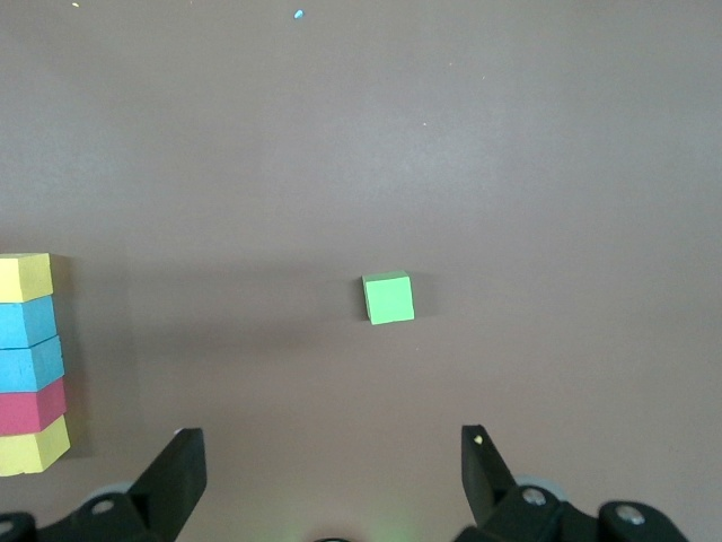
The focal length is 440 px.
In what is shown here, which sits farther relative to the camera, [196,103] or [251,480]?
[251,480]

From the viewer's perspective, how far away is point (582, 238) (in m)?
0.64

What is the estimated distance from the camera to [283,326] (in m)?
0.65

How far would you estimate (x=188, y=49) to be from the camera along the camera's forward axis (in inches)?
22.70

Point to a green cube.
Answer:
(389, 299)

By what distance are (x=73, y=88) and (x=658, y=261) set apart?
864 mm

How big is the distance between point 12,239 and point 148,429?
0.34m

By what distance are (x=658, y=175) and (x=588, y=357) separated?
0.29 metres

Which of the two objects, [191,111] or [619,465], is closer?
[191,111]

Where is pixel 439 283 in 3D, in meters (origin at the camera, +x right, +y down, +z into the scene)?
(0.111, 0.016, 0.642)

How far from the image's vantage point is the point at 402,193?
619 millimetres

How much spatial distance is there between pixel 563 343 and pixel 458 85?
41.2cm

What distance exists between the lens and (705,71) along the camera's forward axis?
0.60 meters

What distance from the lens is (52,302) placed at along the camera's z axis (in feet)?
2.06

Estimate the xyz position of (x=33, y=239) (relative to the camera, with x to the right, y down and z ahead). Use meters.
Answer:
(-0.467, -0.046, 0.611)

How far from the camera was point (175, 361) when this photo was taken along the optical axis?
2.127 ft

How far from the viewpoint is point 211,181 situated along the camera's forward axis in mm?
607
